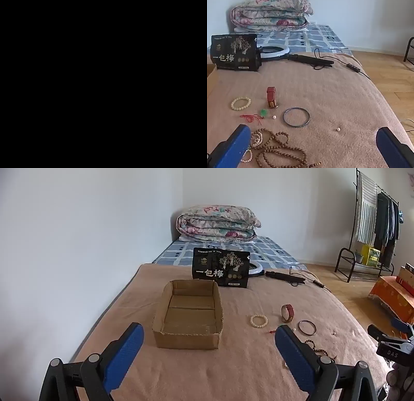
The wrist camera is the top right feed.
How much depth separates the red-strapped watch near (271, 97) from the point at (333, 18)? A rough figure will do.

133 cm

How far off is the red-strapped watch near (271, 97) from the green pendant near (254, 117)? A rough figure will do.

7 cm

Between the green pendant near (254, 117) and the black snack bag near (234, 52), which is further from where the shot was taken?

the black snack bag

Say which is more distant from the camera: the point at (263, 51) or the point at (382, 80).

the point at (382, 80)

